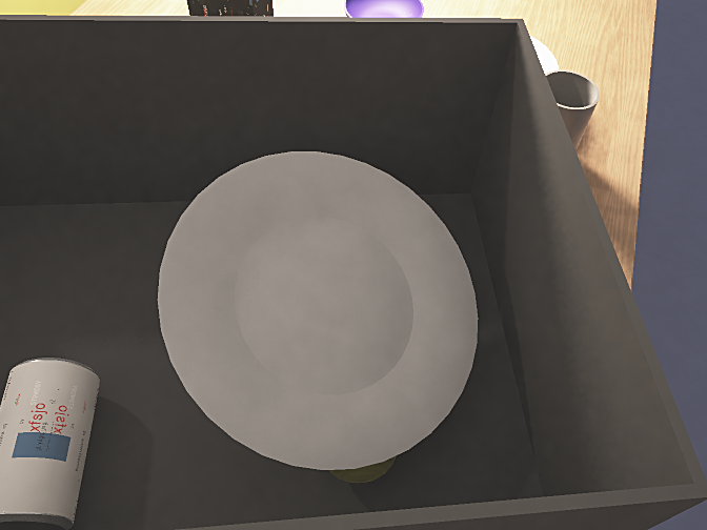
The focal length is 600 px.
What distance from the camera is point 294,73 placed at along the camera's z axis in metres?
0.54

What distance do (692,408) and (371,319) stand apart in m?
1.16

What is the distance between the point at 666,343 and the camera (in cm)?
142.3

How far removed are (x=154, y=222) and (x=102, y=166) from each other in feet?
0.24

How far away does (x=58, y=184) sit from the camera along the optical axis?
0.63m

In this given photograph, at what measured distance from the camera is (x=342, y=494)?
48.7 centimetres

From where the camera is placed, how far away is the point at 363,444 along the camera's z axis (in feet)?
1.47

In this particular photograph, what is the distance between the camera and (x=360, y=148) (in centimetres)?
61.5

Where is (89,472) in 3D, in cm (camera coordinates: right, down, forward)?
(-21.2, 16.8, 49.5)

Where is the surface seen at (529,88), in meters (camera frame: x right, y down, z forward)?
(0.145, -0.145, 0.482)

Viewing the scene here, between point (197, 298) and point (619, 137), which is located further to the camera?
point (619, 137)

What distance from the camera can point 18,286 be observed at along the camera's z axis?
1.953 ft

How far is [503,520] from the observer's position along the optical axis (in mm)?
281

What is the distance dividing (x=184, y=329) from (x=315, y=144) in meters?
0.25

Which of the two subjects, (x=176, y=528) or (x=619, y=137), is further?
(x=619, y=137)

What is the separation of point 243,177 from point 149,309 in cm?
18.1

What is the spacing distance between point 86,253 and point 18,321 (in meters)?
0.09

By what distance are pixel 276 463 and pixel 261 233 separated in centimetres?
19.1

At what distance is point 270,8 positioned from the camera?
64.9cm

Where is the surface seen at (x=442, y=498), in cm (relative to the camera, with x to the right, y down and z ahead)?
(7.3, 19.2, 48.6)
